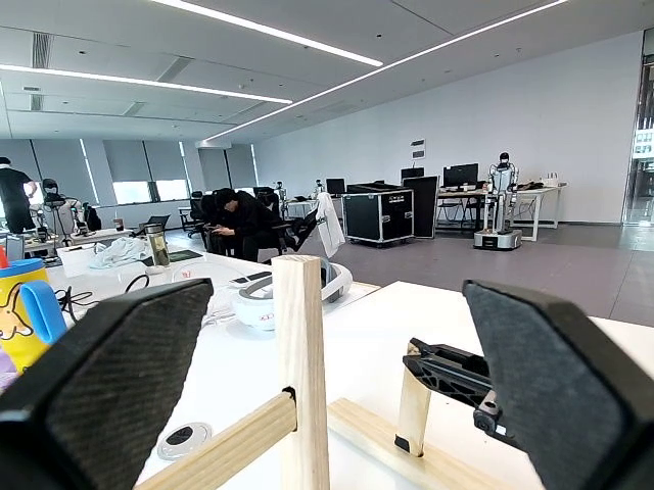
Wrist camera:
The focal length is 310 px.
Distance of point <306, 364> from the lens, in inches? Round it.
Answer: Maybe 8 inches.
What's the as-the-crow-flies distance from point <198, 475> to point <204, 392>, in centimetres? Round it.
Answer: Somewhere around 32 centimetres.
